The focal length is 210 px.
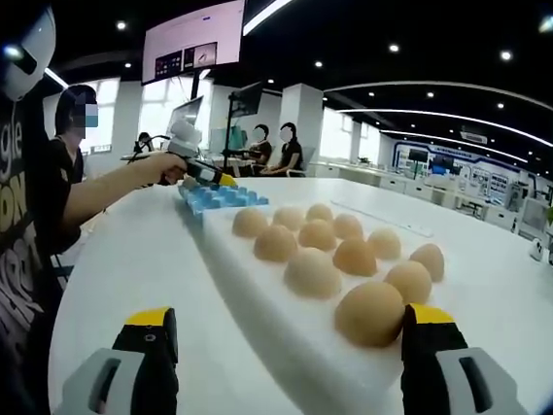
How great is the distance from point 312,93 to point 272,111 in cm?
117.0

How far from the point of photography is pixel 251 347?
11.4 centimetres

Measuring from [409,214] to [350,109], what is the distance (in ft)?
18.400

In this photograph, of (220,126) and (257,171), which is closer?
(257,171)

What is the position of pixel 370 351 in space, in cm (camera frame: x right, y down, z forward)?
(4.7, 7.3, 7.7)

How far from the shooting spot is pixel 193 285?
173mm

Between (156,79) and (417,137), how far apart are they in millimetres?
6965

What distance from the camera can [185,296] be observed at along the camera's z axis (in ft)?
0.510

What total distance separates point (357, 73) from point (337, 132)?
2391mm

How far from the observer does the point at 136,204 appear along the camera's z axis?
40.0cm

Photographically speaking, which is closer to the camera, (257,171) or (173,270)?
(173,270)

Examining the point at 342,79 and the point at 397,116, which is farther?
the point at 397,116

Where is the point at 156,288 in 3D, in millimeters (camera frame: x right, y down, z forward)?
(-113, 74, 158)

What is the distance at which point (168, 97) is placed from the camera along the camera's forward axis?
143.90 inches

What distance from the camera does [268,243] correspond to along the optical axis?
0.172 m

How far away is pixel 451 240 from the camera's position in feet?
1.059

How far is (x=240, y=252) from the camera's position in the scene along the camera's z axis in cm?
18.1

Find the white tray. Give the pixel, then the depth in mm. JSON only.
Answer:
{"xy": [267, 294], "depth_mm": 126}
